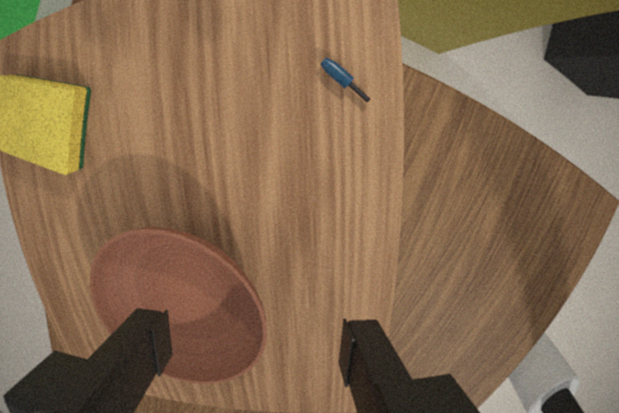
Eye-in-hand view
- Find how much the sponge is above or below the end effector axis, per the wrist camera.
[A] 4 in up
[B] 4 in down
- A
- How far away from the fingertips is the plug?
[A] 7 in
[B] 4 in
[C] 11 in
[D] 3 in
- A
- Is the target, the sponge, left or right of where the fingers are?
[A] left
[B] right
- A
